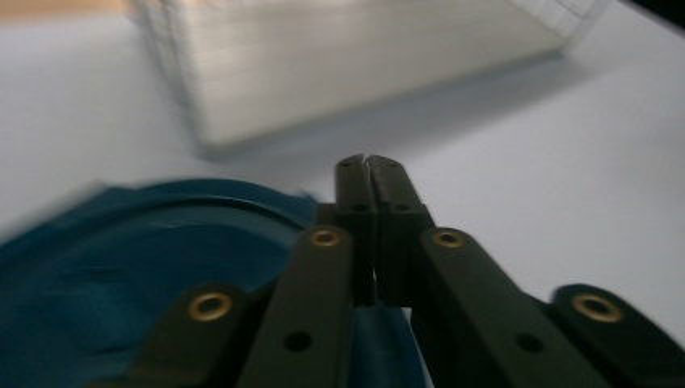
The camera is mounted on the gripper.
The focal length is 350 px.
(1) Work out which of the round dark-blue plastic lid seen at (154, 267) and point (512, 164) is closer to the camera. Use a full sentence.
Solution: Of the round dark-blue plastic lid seen at (154, 267) and point (512, 164), the camera is closer to the round dark-blue plastic lid seen at (154, 267).
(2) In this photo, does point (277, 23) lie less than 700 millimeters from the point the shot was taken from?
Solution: Yep
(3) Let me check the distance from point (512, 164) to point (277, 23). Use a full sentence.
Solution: The actual distance between point (512, 164) and point (277, 23) is close to 228 millimeters.
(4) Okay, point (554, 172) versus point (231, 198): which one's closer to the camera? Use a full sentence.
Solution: Of the two, point (554, 172) and point (231, 198), the one nearest the camera is point (231, 198).
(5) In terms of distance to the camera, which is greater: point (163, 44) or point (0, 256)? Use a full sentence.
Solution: Between point (0, 256) and point (163, 44), the one that lies farther from the camera is point (163, 44).
